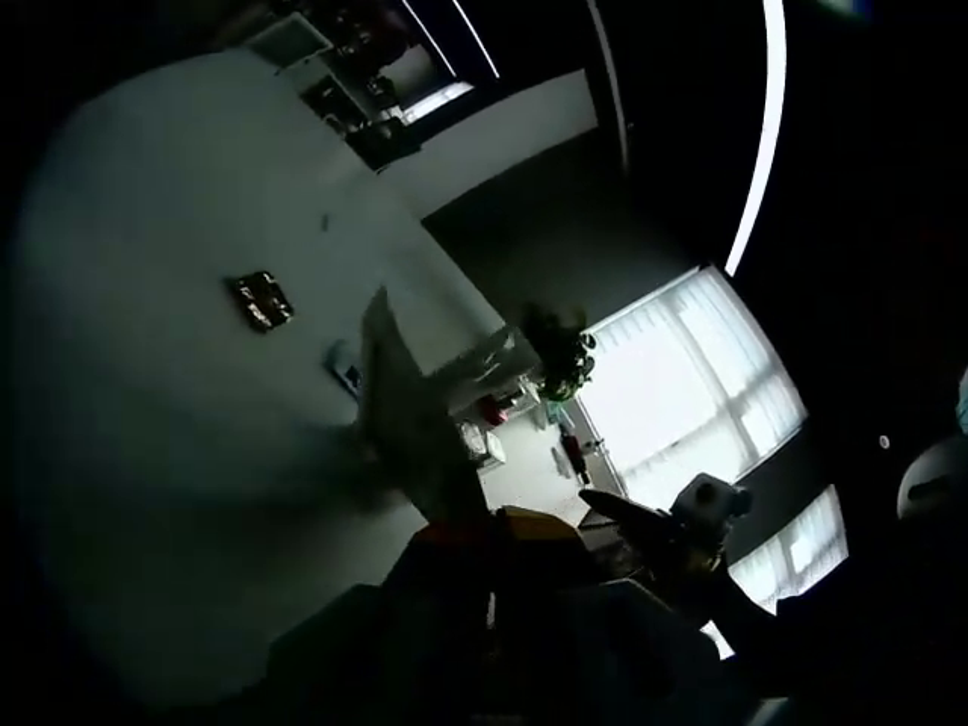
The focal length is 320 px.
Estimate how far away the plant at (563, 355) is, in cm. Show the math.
Real size: about 30.9 cm
Endpoints: (551, 312), (575, 393)
Size in pixels = sqrt((575 - 551)^2 + (393 - 312)^2) = 84 px
Depth = focal length * real size / size in pixels = 320 * 30.9 / 84 = 117.7 cm
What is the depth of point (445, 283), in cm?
99.2
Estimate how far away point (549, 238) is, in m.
2.985
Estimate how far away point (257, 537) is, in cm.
13.7
